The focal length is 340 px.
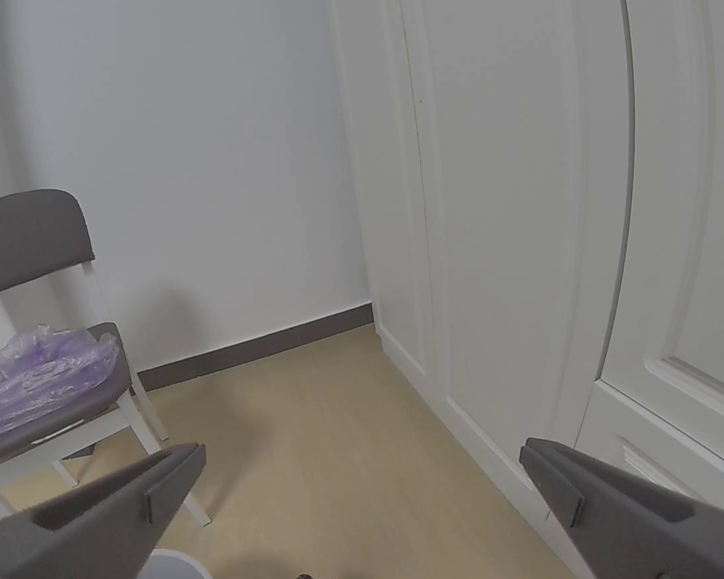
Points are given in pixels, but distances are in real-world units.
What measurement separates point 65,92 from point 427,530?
151.4 centimetres

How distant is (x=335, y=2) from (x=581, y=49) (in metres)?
0.731

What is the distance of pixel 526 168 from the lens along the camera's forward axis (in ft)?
1.263

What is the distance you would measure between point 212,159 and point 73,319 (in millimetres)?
740

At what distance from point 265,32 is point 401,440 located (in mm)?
1274

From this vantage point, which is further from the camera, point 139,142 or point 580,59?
point 139,142

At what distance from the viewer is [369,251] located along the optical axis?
1026 millimetres

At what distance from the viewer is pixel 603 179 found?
0.290 meters

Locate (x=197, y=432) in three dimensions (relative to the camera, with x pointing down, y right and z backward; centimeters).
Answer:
(44.4, -50.9, -95.4)

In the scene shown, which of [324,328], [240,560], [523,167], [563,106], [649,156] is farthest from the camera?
[324,328]

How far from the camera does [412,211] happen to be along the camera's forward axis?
706 millimetres

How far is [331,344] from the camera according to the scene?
52.09 inches

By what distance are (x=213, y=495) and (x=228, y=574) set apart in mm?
223

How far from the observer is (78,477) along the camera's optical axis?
2.531 ft

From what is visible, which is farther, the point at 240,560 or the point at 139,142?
the point at 139,142

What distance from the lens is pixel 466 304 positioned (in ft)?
1.991

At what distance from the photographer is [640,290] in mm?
284

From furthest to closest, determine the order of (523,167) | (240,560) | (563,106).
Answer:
1. (240,560)
2. (523,167)
3. (563,106)

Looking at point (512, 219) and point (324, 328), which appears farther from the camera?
point (324, 328)

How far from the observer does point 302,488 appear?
0.757 meters

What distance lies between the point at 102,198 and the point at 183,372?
67.5 cm

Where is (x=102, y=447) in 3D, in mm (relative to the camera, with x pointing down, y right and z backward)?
(520, -840, -889)

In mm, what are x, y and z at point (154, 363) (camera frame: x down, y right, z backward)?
(276, -760, -1128)
